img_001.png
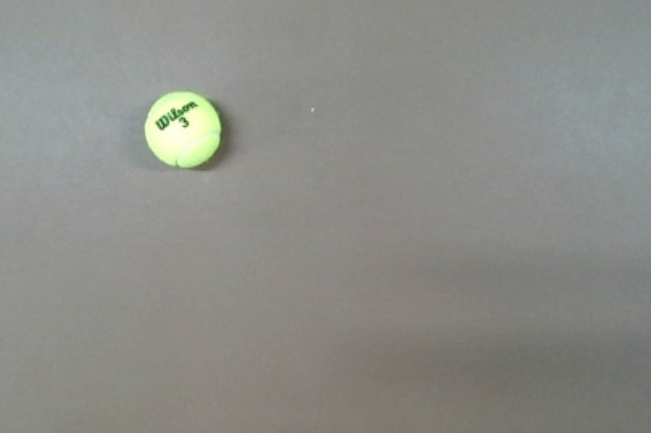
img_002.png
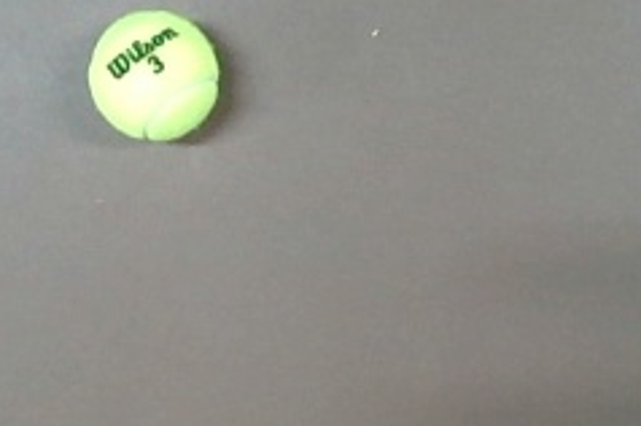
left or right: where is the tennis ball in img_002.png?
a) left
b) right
a
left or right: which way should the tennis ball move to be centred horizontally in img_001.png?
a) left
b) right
b
